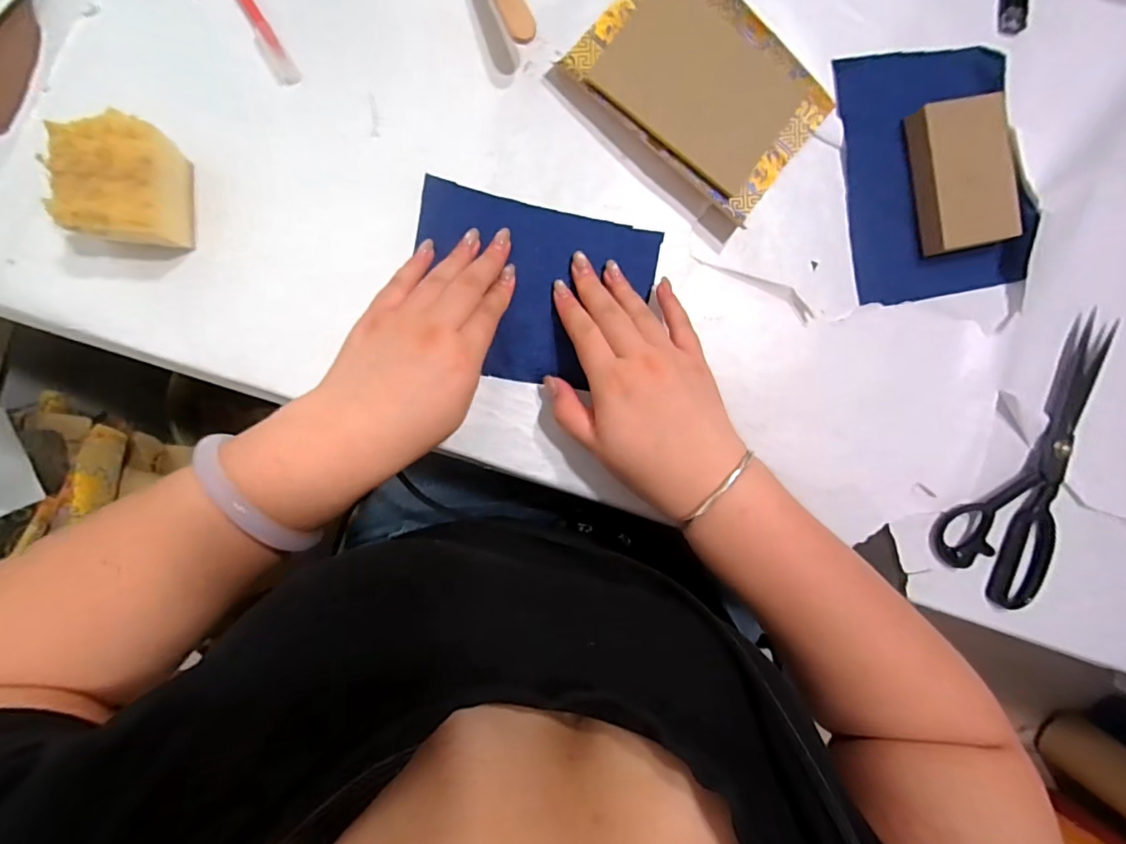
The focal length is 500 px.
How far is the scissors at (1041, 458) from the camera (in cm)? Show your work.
Edge pixels: (1116, 323), (946, 567)
True size parallel to the image plane ≈ 23.6 cm
Apparent size = √((1116 - 946)² + (567 - 323)²) = 297 px
Distance = focal length × true size / apparent size = 500 × 23.6 / 297 = 39.7 cm
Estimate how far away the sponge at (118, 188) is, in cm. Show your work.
Edge pixels: (47, 179), (194, 179)
True size parallel to the image plane ≈ 9.0 cm
Apparent size = 194 - 47 = 147 px
Distance = focal length × true size / apparent size = 500 × 9.0 / 147 = 30.6 cm
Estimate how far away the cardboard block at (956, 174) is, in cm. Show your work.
Edge pixels: (953, 99), (974, 247)
True size parallel to the image plane ≈ 11.1 cm
Apparent size = √((974 - 953)² + (247 - 99)²) = 149 px
Distance = focal length × true size / apparent size = 500 × 11.1 / 149 = 37.2 cm
